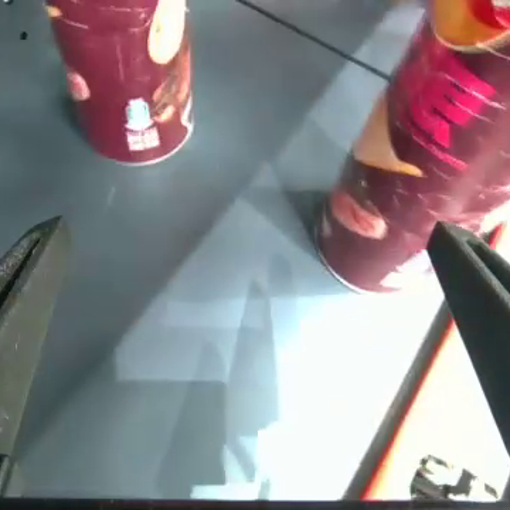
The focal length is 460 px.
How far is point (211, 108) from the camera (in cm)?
26.2
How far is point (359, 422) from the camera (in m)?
0.200
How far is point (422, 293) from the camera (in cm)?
23.0
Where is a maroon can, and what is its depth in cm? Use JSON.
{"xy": [122, 37], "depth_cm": 19.0}
